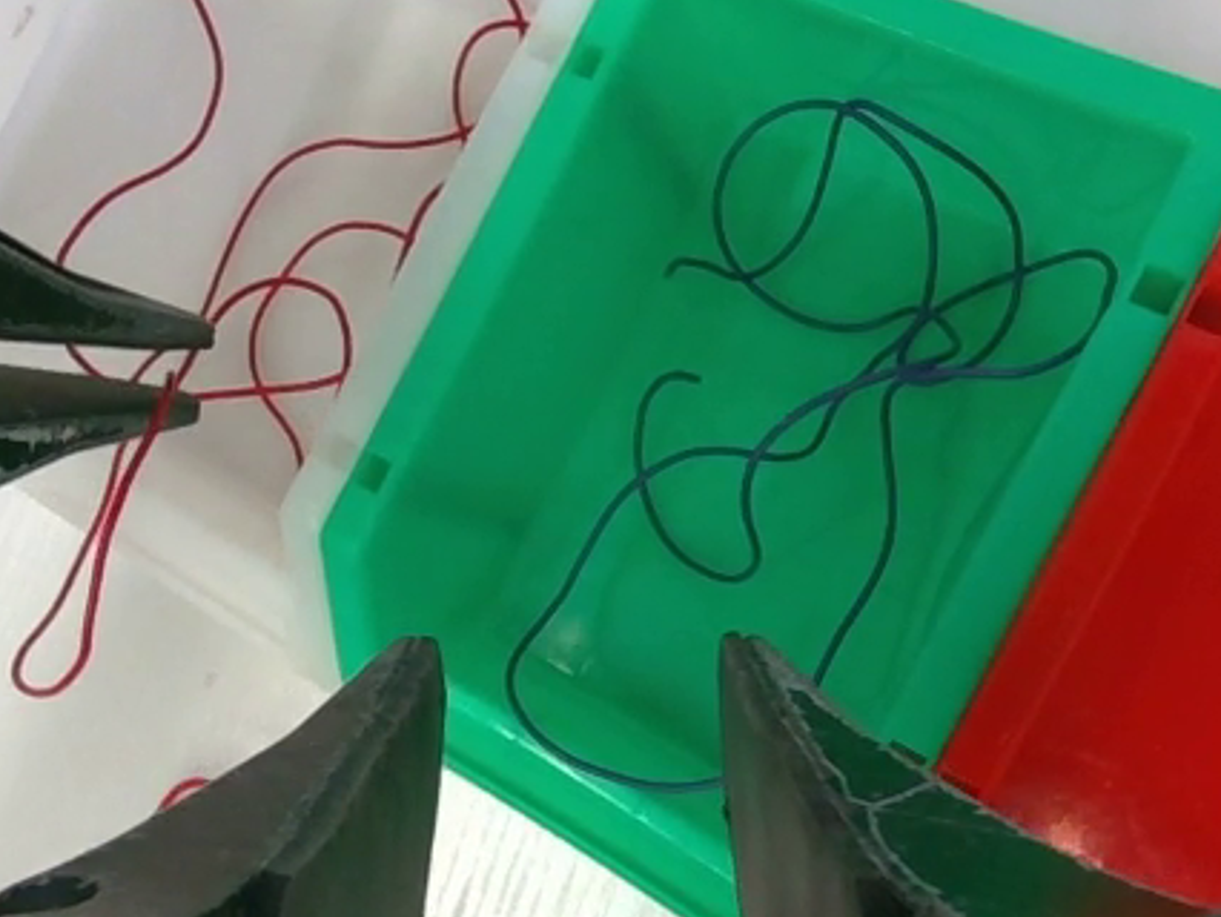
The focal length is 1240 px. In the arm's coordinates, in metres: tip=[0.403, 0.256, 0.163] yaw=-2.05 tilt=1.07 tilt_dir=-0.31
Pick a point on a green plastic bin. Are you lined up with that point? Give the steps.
Green plastic bin: pixel (740, 24)
Spot straight below the gripper: (770, 681)
Gap right in the image ≈ 0.008 m (as if seen from straight overhead; perspective puts the point's pixel left of the landing spot)
Gap up in the image ≈ 0.128 m
Image right, in the arm's axes = (cos(yaw), sin(yaw)) = (cos(-2.05), sin(-2.05)) = (-0.461, -0.887)
Image up, in the arm's axes = (-sin(yaw), cos(yaw)) = (0.887, -0.461)
Move = gap right × image right + gap up × image up = 0.008 × (-0.461, -0.887) + 0.128 × (0.887, -0.461) = (0.110, -0.066) m
New position = tip + move = (0.403, 0.256) + (0.110, -0.066) = (0.513, 0.190) m
Length of the move = √(0.110² + (-0.066)²) = 0.128 m
Lined up (within 0.02 m)? 0.128 ≥ 0.02, so no
